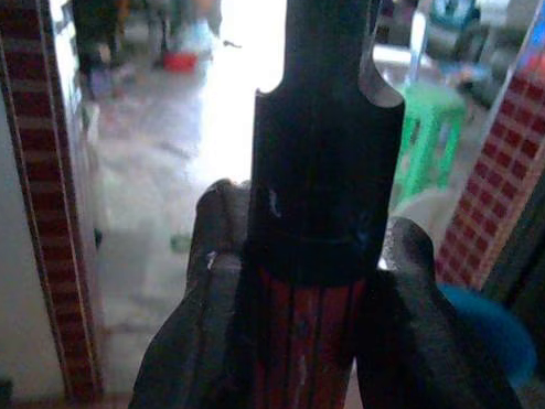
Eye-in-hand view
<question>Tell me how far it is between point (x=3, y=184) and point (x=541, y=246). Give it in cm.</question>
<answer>My estimate is 108.0 cm.</answer>
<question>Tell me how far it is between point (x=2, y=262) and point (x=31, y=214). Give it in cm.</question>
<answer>My estimate is 12.1 cm.</answer>
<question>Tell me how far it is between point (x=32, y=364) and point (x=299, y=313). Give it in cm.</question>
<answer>My estimate is 99.4 cm.</answer>
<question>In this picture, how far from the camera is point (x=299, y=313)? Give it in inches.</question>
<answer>About 3.1 in.</answer>
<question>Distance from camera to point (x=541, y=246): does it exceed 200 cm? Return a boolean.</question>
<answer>false</answer>
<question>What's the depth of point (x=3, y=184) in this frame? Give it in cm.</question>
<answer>67.3 cm, roughly.</answer>
